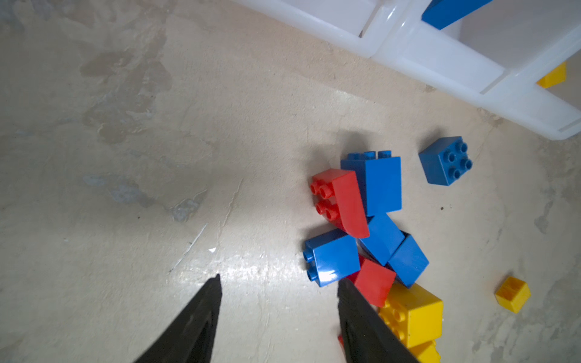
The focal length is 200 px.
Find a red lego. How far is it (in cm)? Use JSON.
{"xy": [374, 279], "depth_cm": 17.4}
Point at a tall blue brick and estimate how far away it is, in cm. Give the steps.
Pixel: (378, 170)
Opposite edges: (370, 151), (373, 215)
Apparent span = sqrt((373 - 370)^2 + (215 - 151)^2) = 64 px
True span ≈ 4.5 cm
Depth = focal length * true span / apparent span = 200 * 4.5 / 64 = 14.1 cm
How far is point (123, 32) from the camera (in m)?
0.126
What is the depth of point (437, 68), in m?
0.149
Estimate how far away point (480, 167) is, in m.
0.220
